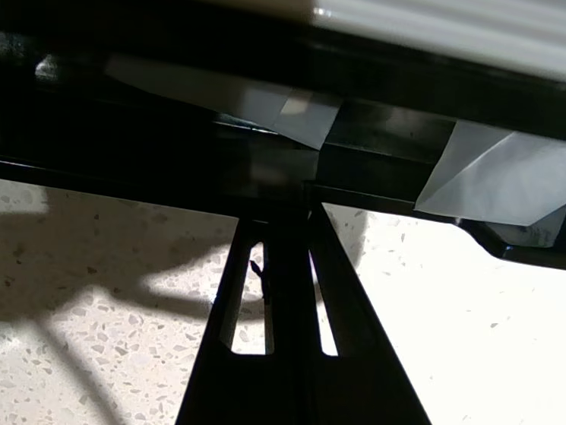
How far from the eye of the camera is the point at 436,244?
18.5 centimetres

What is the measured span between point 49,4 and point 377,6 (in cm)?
4.8

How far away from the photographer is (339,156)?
0.145 meters

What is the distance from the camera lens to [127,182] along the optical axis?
0.116 metres

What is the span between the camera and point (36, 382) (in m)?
0.188

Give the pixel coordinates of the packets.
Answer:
[513,179]

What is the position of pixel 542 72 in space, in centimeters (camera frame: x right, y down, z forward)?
(4.3, -2.3, 8.5)

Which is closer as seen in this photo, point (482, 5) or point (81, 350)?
point (482, 5)

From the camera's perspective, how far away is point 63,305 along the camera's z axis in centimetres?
17.4

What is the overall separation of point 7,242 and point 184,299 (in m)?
0.064

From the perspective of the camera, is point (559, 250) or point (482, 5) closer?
point (482, 5)

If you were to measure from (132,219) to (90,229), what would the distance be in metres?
0.015

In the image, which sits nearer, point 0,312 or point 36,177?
point 36,177

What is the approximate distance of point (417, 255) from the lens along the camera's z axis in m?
0.186

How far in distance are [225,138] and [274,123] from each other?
0.047ft

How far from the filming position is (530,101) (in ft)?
0.283

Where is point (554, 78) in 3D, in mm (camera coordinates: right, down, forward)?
(45, -22, 86)

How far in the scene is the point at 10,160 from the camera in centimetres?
11.0
